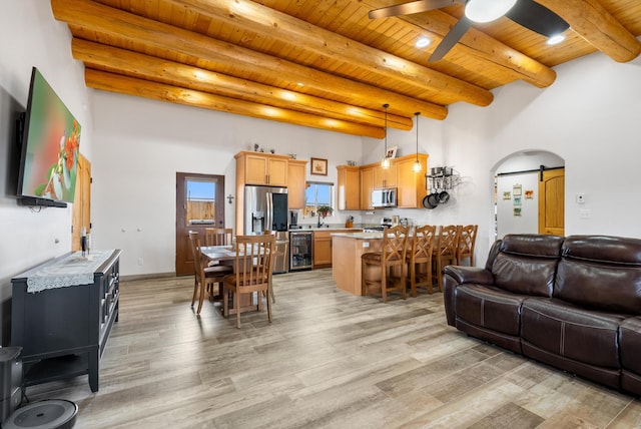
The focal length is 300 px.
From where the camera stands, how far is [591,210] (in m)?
4.12

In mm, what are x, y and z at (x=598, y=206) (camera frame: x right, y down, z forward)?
(3777, -102, 4055)

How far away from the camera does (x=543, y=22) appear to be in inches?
97.2

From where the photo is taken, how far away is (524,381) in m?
2.27

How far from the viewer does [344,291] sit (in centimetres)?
483

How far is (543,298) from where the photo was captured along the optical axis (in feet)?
9.31

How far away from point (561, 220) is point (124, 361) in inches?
270

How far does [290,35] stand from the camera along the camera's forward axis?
3309 mm

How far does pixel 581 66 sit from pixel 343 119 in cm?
430

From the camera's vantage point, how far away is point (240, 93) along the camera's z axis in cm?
520

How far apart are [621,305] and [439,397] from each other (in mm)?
1750

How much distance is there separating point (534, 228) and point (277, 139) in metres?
5.70

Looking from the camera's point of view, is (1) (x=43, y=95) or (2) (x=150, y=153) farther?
(2) (x=150, y=153)

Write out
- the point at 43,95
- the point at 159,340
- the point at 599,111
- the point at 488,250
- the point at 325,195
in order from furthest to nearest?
the point at 325,195 → the point at 488,250 → the point at 599,111 → the point at 159,340 → the point at 43,95

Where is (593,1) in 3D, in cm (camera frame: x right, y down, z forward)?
(275, -215, 301)

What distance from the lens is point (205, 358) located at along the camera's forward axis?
2.60 m

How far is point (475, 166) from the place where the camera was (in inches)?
220

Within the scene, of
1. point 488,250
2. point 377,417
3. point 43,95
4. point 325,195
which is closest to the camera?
point 377,417

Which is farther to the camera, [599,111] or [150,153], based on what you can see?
[150,153]

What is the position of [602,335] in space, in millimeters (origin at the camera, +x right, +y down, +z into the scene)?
(2012, 861, 2129)

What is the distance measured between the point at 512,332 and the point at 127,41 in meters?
5.48

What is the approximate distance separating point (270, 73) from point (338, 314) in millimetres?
3462

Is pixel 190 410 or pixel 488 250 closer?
pixel 190 410
